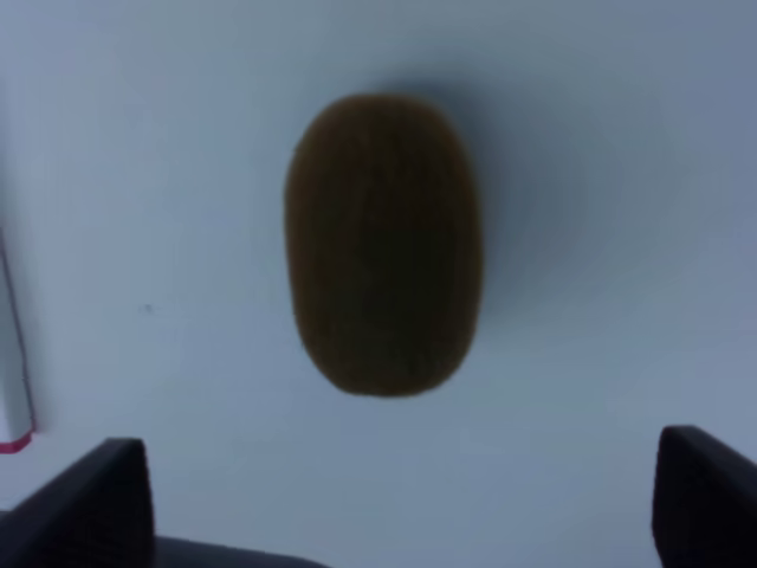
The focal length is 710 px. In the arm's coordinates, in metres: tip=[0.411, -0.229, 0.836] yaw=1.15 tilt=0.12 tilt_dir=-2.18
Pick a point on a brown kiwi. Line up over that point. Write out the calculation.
Brown kiwi: at (385, 243)
Spot straight below the gripper: (424, 314)
Gap right in the picture: about -0.010 m
Gap up in the picture: about 0.018 m
Picture right, in the arm's axes = (cos(yaw), sin(yaw)) = (cos(1.15), sin(1.15)) = (0.408, 0.913)
Picture up, in the arm's axes = (-sin(yaw), cos(yaw)) = (-0.913, 0.408)
Move = gap right * picture right + gap up * picture up = -0.010 * (0.408, 0.913) + 0.018 * (-0.913, 0.408) = (-0.021, -0.002) m
Target = tip + move = (0.411, -0.229) + (-0.021, -0.002) = (0.390, -0.231) m
Distance to move = sqrt((-0.021)^2 + (-0.002)^2) = 0.021 m
Lined up before the move (within 0.02 m)? 0.021 >= 0.02, so no
